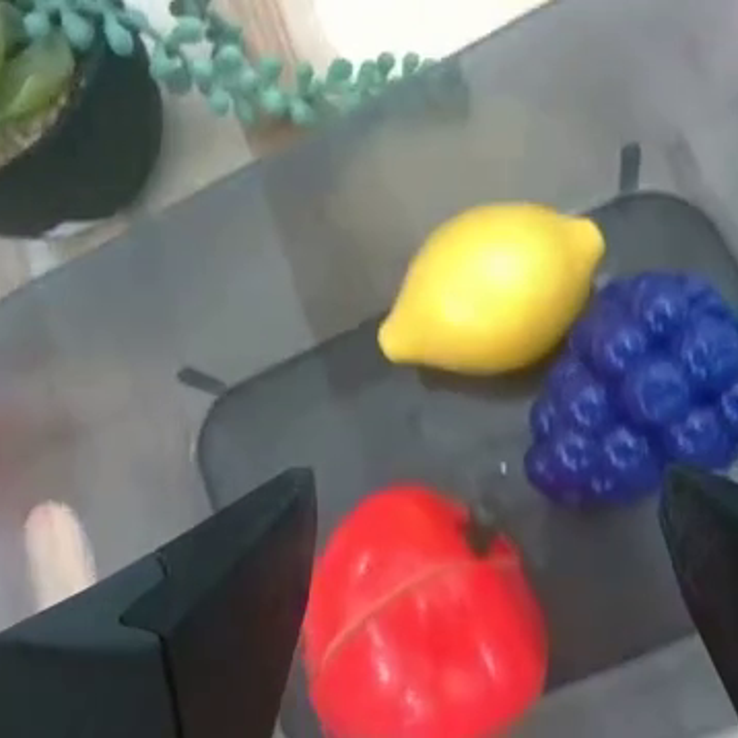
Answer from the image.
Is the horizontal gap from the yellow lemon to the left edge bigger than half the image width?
yes
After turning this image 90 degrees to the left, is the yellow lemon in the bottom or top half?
top
